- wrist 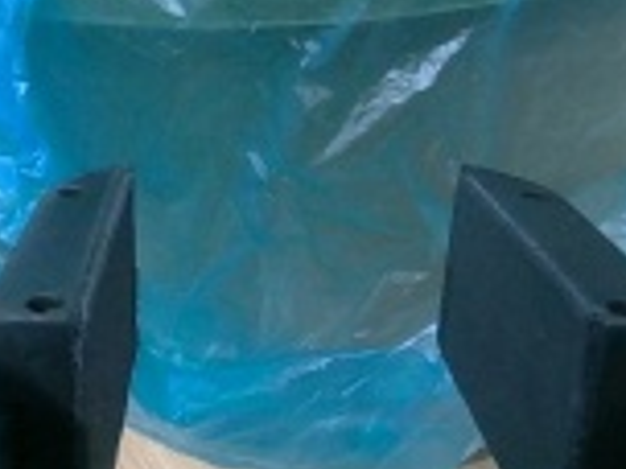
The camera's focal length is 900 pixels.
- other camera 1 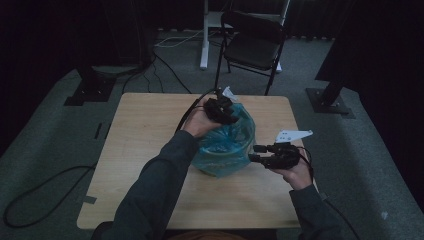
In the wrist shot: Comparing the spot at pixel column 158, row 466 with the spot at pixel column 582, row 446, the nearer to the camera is the spot at pixel column 582, row 446.
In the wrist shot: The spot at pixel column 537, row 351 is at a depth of 8.6cm.
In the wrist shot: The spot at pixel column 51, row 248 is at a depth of 8.1cm.
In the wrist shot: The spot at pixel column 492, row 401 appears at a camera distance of 9.7cm.
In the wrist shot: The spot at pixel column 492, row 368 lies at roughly 9.7cm from the camera.
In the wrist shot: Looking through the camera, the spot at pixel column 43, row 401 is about 7.1cm away.
